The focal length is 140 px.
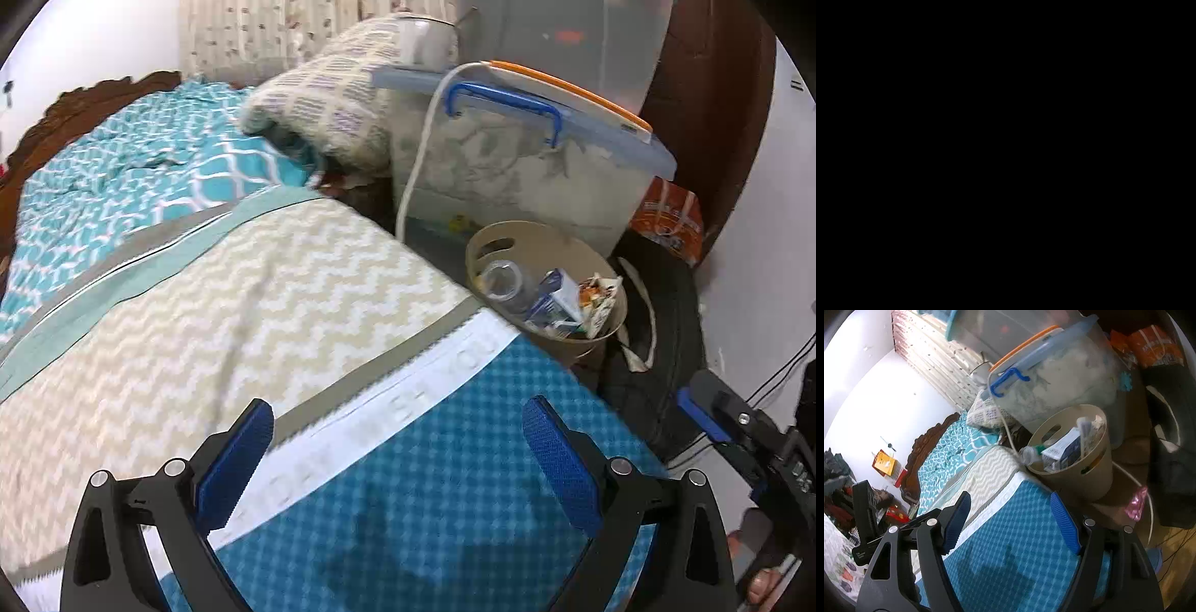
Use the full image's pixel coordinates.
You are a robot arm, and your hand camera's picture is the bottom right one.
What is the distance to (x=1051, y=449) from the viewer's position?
0.868 ft

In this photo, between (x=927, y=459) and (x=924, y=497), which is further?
(x=927, y=459)

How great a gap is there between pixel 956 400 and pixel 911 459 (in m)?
1.259

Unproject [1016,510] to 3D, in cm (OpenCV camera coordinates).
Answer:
(1.0, 9.0, 24.1)

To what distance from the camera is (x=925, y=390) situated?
207.4cm

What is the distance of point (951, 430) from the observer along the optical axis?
7.061ft

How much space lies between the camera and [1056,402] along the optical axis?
0.361 m

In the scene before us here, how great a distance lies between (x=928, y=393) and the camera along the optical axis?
2107 millimetres

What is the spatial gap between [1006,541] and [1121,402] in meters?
0.503

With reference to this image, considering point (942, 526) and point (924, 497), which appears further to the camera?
point (924, 497)

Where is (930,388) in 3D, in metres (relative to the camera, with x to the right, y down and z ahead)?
(-1.475, -1.295, 2.110)

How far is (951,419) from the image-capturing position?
2340mm

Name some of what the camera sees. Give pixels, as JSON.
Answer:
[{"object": "pink wrapper", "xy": [1135, 505]}]

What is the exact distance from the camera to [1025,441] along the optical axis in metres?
0.672

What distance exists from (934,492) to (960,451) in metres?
0.448

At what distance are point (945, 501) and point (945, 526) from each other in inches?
24.43

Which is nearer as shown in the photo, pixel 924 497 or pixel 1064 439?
pixel 1064 439

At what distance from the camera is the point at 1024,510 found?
22.3 cm
